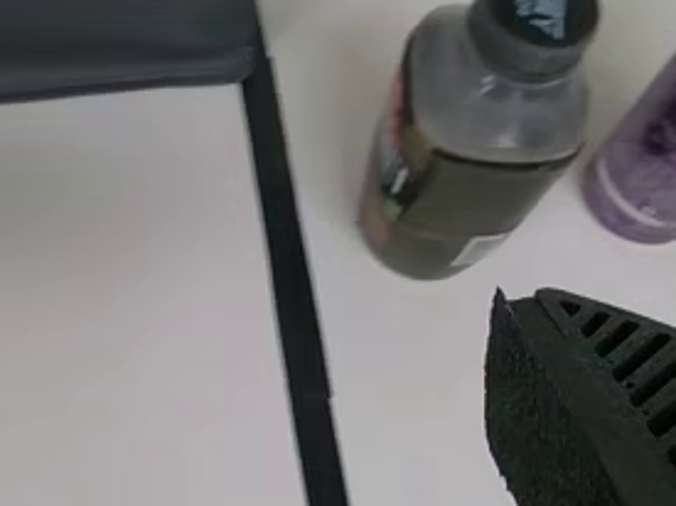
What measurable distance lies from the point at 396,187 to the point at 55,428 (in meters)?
0.175

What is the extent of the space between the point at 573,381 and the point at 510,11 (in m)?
0.236

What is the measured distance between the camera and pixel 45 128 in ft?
1.498

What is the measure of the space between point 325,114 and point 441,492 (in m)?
0.190

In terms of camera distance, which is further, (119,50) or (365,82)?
(365,82)

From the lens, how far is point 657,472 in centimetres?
8.5

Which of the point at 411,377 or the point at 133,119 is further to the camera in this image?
the point at 133,119

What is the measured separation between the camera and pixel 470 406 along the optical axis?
0.433m

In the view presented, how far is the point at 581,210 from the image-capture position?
48.3 centimetres

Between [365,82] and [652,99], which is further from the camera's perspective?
[365,82]

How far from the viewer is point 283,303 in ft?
1.440

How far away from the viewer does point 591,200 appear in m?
0.480

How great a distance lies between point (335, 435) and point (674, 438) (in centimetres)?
33.5

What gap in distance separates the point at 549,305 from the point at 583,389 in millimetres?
16

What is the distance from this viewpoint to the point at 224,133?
47.0cm

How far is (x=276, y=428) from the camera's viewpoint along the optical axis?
0.415m

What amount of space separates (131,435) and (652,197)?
25.0 centimetres

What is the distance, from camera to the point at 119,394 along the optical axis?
0.410 m

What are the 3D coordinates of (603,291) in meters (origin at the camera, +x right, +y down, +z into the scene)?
(0.122, 0.018, 0.467)

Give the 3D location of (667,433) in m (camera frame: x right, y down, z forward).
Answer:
(0.029, 0.016, 0.090)

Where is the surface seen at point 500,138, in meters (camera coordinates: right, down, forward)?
(0.055, -0.039, 0.342)

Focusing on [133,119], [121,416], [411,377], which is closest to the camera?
[121,416]

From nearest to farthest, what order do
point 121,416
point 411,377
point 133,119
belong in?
point 121,416 < point 411,377 < point 133,119
